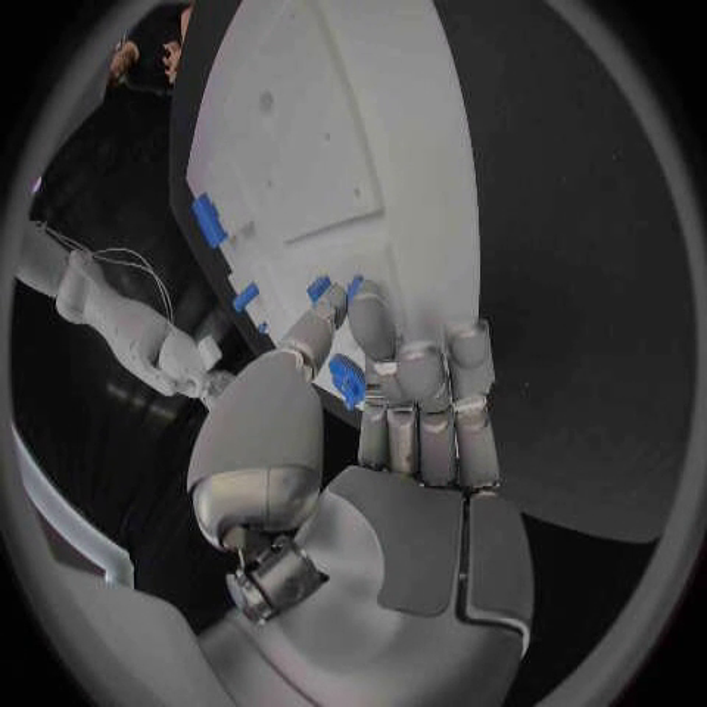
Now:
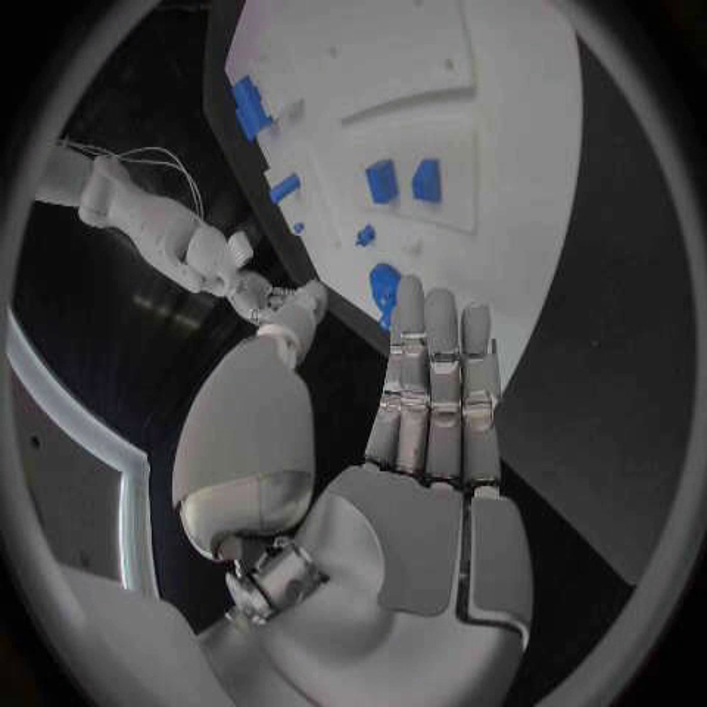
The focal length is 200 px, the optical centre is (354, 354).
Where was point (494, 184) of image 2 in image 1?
[412, 280]
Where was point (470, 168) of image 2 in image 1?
[388, 275]
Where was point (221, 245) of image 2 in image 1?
[192, 349]
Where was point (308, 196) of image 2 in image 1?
[267, 302]
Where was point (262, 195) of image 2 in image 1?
[229, 298]
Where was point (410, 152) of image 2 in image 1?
[341, 268]
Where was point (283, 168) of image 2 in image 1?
[243, 278]
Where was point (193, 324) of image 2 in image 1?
[169, 415]
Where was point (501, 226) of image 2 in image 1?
[424, 311]
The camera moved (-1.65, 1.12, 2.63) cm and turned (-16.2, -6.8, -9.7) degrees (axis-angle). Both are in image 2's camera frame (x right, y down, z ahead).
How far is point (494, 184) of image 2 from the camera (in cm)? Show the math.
Same point in image 1: (412, 280)
Lens distortion: too large to triangulate
Depth ≈ 7.8 cm
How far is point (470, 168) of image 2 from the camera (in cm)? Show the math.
Same point in image 1: (388, 275)
Lens distortion: too large to triangulate
Depth ≈ 7.7 cm
